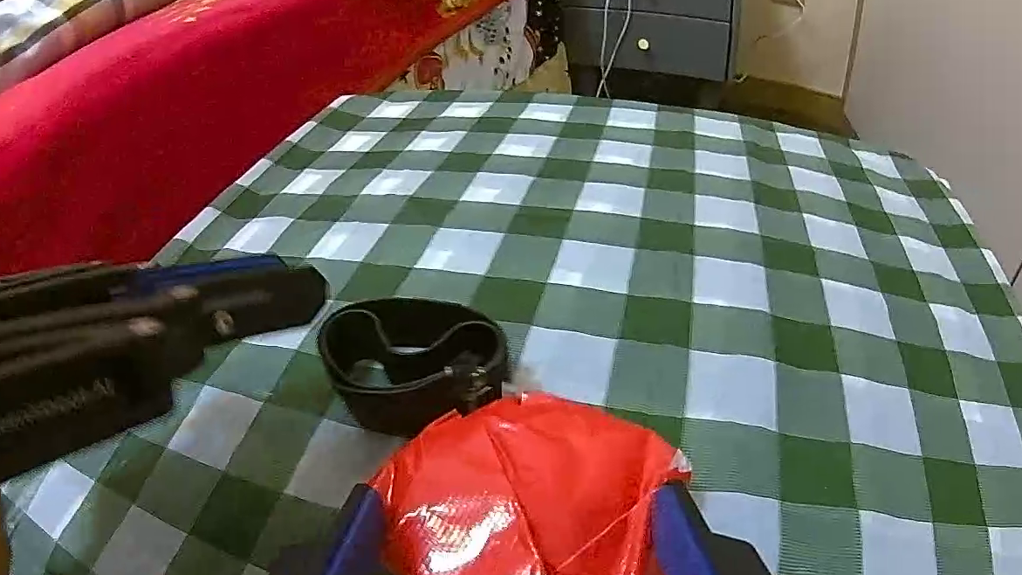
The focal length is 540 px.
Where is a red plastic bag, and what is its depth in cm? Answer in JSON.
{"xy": [531, 542], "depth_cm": 10.9}
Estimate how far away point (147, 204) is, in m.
0.249
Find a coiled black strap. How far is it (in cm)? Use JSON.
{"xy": [409, 358], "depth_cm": 17.0}
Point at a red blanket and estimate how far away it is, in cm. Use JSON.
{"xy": [213, 79], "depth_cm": 27.9}
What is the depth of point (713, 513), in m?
0.145
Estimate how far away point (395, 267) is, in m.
0.234
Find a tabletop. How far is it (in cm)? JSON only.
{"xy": [824, 280], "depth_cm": 21.1}
